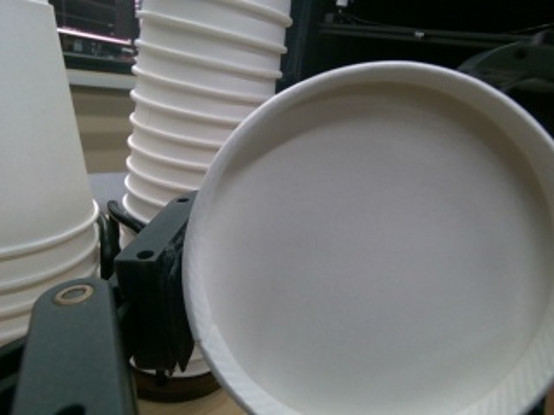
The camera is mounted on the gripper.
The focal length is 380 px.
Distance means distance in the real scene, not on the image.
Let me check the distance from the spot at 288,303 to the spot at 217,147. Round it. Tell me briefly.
Best guess: 15 centimeters.

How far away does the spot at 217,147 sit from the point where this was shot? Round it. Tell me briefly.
About 22 centimeters from the camera.

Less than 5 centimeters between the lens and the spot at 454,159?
no

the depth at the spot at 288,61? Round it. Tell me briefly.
I'd estimate 153 centimeters.

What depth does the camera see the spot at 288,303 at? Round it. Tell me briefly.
Approximately 8 centimeters.

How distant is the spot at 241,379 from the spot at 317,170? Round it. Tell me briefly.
roughly 5 centimeters

